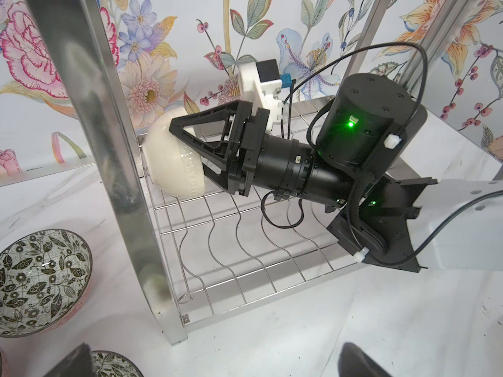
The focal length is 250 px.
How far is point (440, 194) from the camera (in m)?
0.207
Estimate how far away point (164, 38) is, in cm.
40.5
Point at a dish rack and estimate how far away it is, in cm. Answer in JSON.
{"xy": [236, 263], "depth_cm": 34.9}
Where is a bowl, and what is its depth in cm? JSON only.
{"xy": [33, 286], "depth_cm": 31.3}
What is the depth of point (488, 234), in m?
0.175
